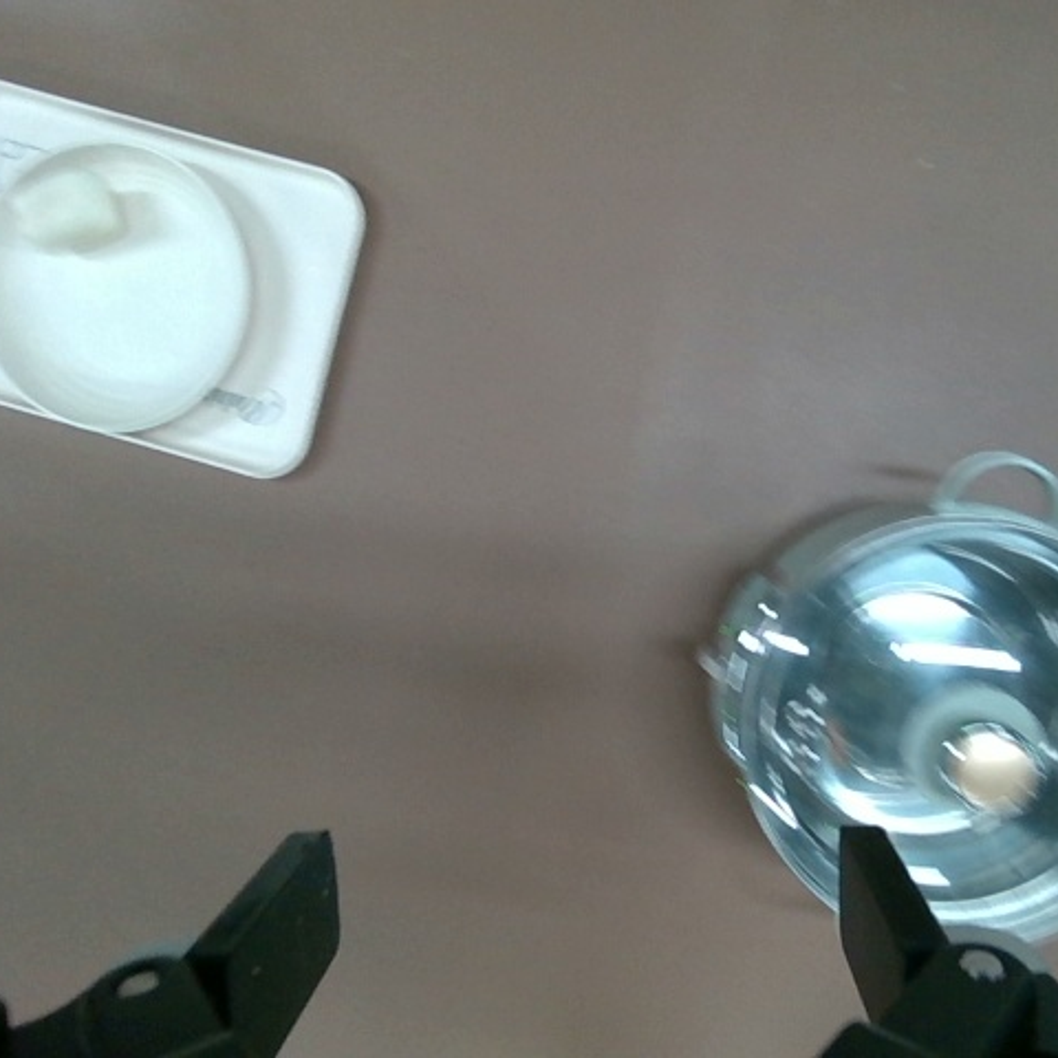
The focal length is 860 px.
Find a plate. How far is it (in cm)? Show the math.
Location: (113, 263)
Edges: (113, 144), (113, 430)
Span in the image = 430 - 144 = 286 px
Physical span ≈ 20.1 cm
Distance from the camera = focal length × physical span / span in the image = 860 × 20.1 / 286 = 60.4 cm
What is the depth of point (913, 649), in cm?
57.2
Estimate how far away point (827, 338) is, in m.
0.586
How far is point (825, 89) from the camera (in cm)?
57.4
